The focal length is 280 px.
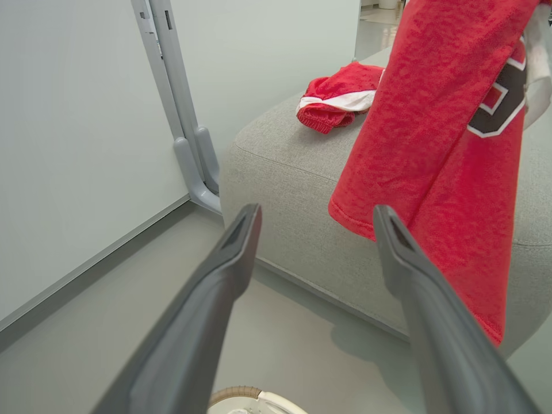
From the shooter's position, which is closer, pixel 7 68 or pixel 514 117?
pixel 514 117

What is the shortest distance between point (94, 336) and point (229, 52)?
2.354 ft

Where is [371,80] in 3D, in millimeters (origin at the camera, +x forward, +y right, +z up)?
(422, 152, 201)

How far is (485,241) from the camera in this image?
0.209 m

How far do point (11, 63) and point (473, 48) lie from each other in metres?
0.592

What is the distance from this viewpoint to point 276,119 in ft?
1.648

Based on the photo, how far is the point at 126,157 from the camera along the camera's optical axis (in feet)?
2.041

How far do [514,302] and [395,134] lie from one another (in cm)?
27.5

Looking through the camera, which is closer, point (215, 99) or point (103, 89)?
point (103, 89)

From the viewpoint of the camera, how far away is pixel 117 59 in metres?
0.538

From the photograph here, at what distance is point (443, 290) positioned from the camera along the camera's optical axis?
0.217 feet

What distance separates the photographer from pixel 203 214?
2.749ft

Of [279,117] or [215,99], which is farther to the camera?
[215,99]

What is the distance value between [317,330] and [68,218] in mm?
533

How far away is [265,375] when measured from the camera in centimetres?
50.7

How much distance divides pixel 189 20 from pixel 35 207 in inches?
18.96

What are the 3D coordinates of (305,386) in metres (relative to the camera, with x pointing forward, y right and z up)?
(0.487, 0.051, -0.312)

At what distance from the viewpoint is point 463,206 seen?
20.9 centimetres

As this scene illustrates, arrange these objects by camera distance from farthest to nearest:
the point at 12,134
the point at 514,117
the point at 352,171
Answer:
the point at 12,134 → the point at 352,171 → the point at 514,117

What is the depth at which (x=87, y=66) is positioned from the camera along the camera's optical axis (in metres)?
0.505

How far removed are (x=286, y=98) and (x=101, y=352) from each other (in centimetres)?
88.1

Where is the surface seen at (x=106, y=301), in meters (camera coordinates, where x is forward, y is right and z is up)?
(0.643, -0.363, -0.204)

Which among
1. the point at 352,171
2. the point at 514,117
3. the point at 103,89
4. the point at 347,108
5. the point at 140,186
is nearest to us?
the point at 514,117
